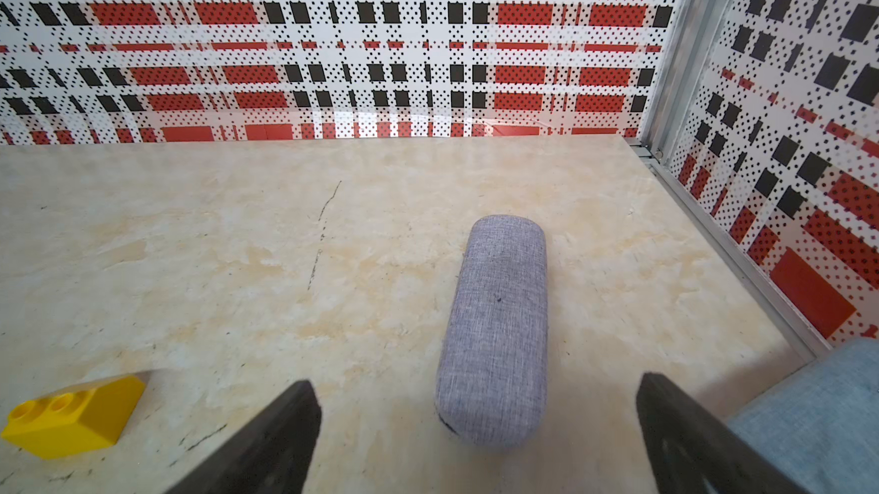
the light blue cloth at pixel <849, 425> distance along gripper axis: 0.04 m
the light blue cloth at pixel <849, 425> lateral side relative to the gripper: right
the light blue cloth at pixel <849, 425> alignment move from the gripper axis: right 0.18 m; down 0.07 m
